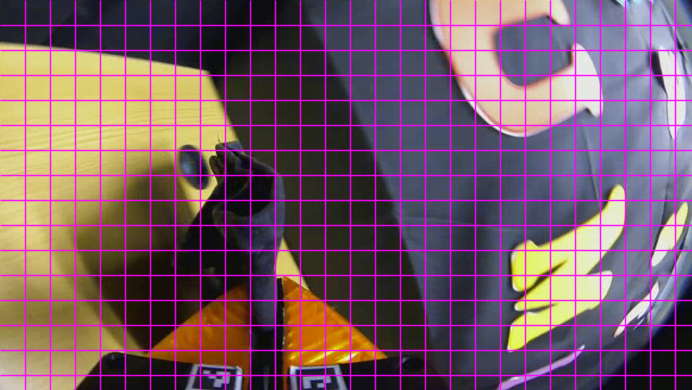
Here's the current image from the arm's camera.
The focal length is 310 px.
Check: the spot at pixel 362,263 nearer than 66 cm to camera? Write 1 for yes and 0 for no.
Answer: 1
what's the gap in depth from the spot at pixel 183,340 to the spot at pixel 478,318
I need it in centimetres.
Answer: 39.2 cm
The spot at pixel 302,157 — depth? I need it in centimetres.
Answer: 40.4 cm
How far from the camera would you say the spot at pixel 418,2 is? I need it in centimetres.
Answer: 32.2 cm
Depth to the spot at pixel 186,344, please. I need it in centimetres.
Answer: 6.9 cm
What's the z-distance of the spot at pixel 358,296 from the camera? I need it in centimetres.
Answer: 47.2 cm
